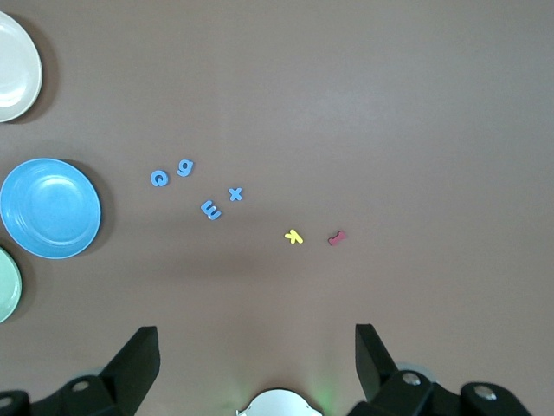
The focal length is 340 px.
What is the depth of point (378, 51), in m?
0.606
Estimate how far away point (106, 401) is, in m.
0.093
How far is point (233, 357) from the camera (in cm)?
71.8
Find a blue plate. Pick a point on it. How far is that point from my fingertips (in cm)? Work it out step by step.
Where the fingertips would meet: at (256, 331), depth ~ 16.4 cm
Blue plate: at (48, 201), depth ~ 66.1 cm
Ahead = object depth - fingertip depth = 66.1 - 16.4 = 49.7 cm
Right of the fingertips ~ -44.7 cm
Down from the fingertips ~ -7.5 cm
Total distance = sqrt(ahead**2 + right**2 + down**2) = sqrt(49.7**2 + (-44.7)**2 + (-7.5)**2) = 67.3 cm
